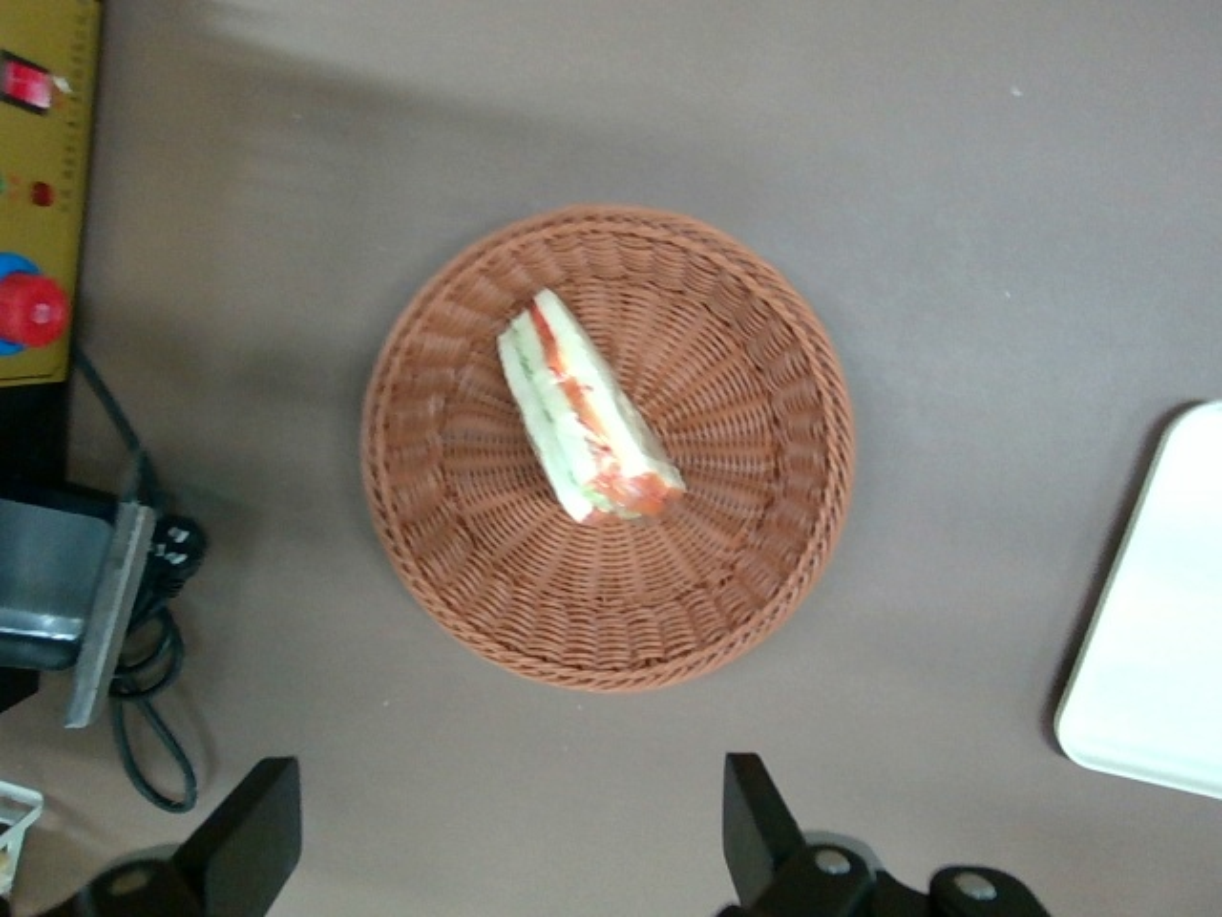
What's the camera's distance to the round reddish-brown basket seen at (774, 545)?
~47.5 cm.
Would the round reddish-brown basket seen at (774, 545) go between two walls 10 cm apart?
Nope.
